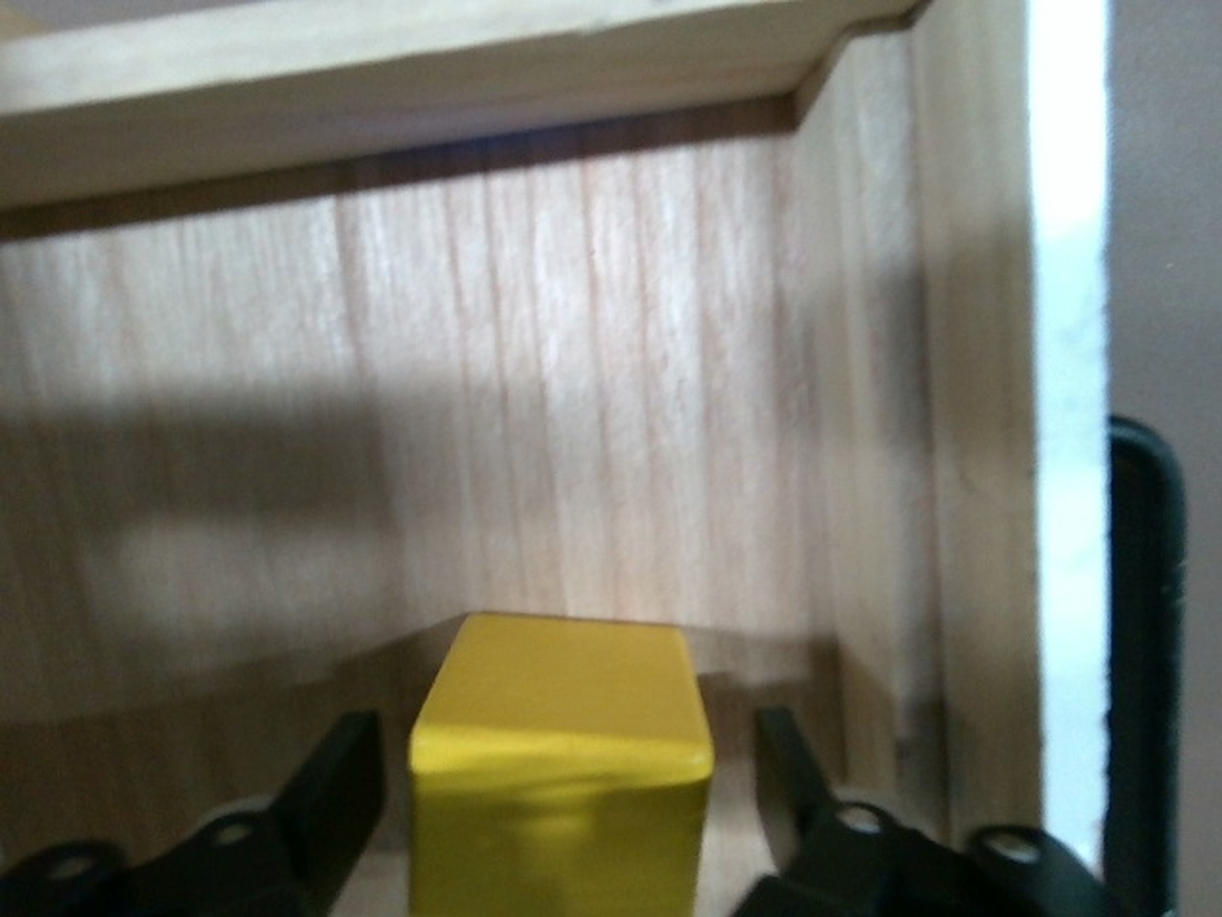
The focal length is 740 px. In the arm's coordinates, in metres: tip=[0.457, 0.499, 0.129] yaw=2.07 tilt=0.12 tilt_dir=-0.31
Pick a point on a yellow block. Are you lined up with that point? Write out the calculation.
Yellow block: at (558, 774)
Where the gripper would land: (567, 730)
Error right in the picture ~ 0.005 m
Error up in the picture ~ 0.019 m, after correcting for the viewing angle (in raw pixels, the point is below the landing spot)
Picture right, in the arm's axes = (cos(yaw), sin(yaw)) = (cos(2.07), sin(2.07)) = (-0.479, 0.878)
Picture up, in the arm's axes = (-sin(yaw), cos(yaw)) = (-0.878, -0.479)
Move = error right * picture right + error up * picture up = 0.005 * (-0.479, 0.878) + 0.019 * (-0.878, -0.479) = (-0.019, -0.005) m
Target = tip + move = (0.457, 0.499) + (-0.019, -0.005) = (0.438, 0.494) m
Distance to move = sqrt((-0.019)**2 + (-0.005)**2) = 0.01965 m
Lined up (within 0.02 m)? 0.01965 < 0.02, so yes
